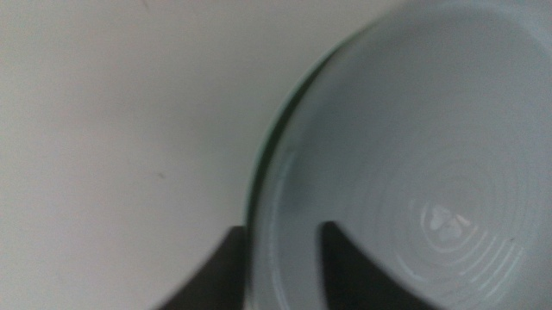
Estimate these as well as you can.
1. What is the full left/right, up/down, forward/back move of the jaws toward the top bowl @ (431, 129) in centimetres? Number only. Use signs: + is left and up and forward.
-6.6, 1.6, 6.8
